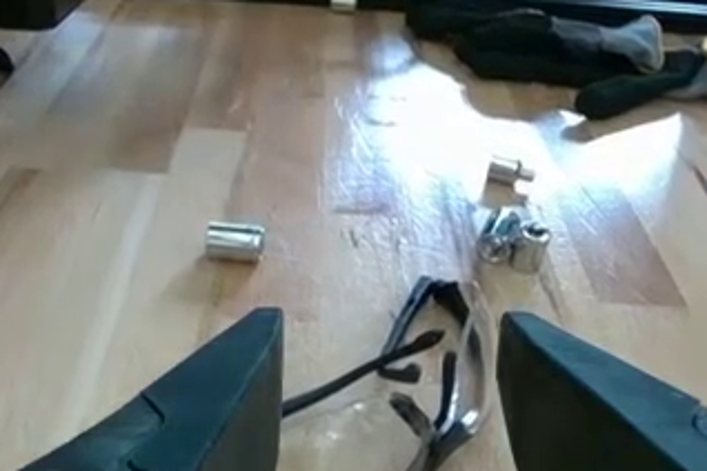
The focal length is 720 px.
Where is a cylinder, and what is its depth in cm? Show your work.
Location: (234, 241)
Opposite edges: (205, 239), (262, 245)
Span in pixels = √((262 − 205)² + (245 − 239)²) = 57 px
Real span ≈ 2.8 cm
Depth = focal length × real span / span in pixels = 720 × 2.8 / 57 = 35.4 cm
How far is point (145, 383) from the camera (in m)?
0.28
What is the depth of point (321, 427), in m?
0.27
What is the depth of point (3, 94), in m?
0.47
